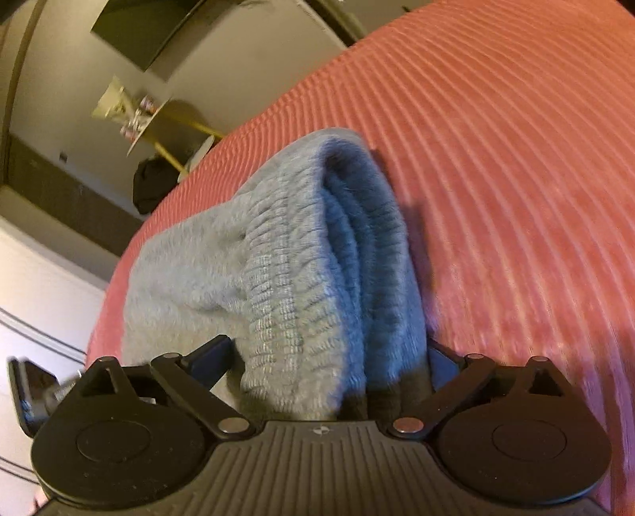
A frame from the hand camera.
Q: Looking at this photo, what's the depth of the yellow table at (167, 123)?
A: The camera is separated from the yellow table at (167, 123) by 191.4 centimeters.
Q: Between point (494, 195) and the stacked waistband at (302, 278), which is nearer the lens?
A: Out of the stacked waistband at (302, 278) and point (494, 195), closest to the camera is the stacked waistband at (302, 278).
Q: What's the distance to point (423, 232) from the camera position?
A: Point (423, 232) has a depth from the camera of 16.6 centimeters.
